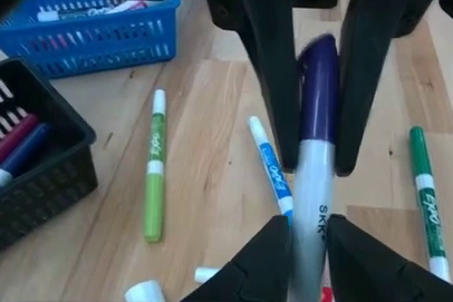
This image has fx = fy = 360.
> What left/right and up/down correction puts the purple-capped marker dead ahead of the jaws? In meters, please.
0.001 metres left / 0.018 metres up.
